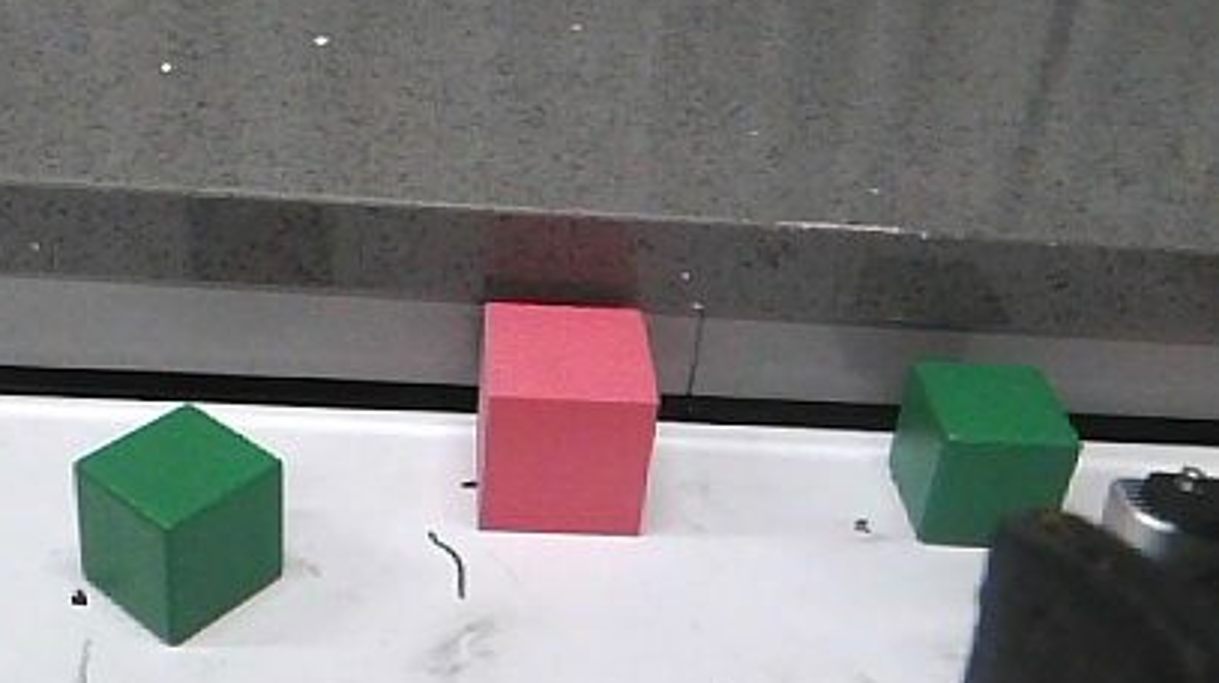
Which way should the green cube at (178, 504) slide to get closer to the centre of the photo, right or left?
Right

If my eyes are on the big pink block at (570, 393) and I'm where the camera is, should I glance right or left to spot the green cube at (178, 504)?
Left

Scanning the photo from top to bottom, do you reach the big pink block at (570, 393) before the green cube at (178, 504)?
Yes

